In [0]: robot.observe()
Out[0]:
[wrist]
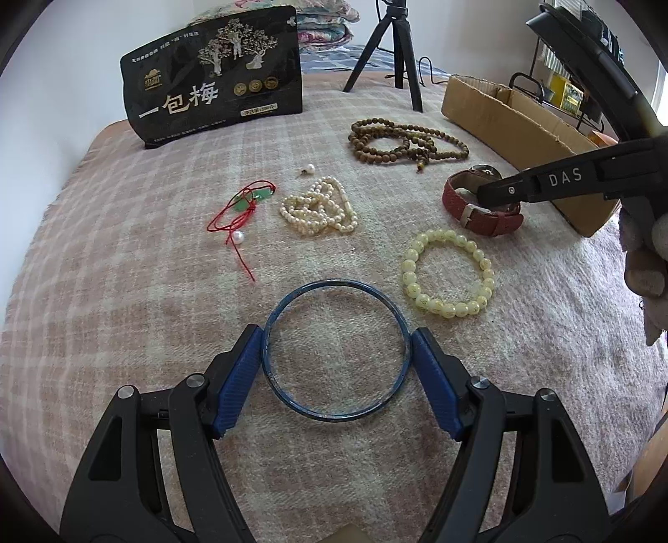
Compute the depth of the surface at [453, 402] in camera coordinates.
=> Estimated at 6.5 centimetres.
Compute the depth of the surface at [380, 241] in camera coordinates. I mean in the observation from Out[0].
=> Maybe 15.6 centimetres.
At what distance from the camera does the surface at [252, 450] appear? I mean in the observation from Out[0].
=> That's 8.7 centimetres.
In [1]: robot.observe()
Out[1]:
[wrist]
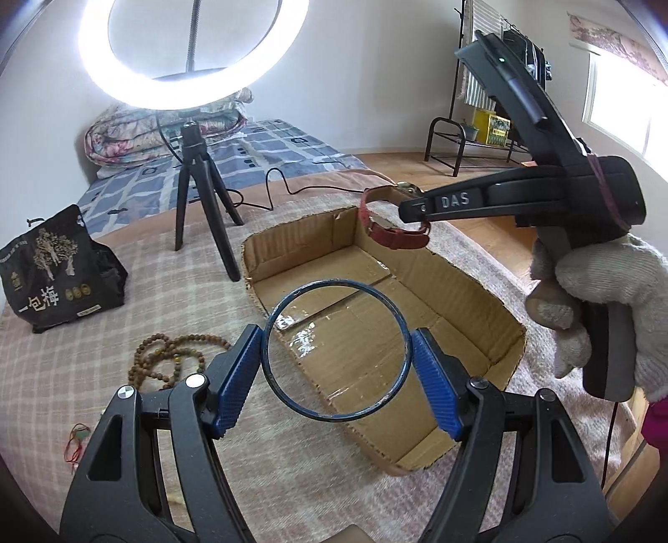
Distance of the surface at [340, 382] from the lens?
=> About 20.8 centimetres.
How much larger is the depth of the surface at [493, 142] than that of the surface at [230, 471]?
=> That's about 153.9 centimetres.
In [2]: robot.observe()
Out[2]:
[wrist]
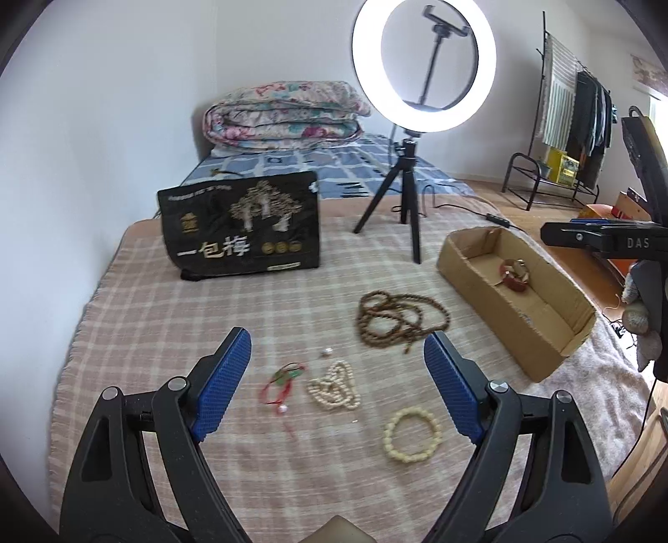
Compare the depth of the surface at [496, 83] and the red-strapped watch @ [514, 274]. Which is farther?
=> the surface at [496, 83]
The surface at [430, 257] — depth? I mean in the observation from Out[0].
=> The surface at [430, 257] sits about 14.8 centimetres away.
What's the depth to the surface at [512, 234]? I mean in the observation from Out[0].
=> Close to 16.1 centimetres.
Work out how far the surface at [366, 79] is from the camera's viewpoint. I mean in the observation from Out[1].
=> The camera is 144.1 centimetres from the surface at [366, 79].
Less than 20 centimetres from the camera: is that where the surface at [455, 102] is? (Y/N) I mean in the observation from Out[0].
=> N.
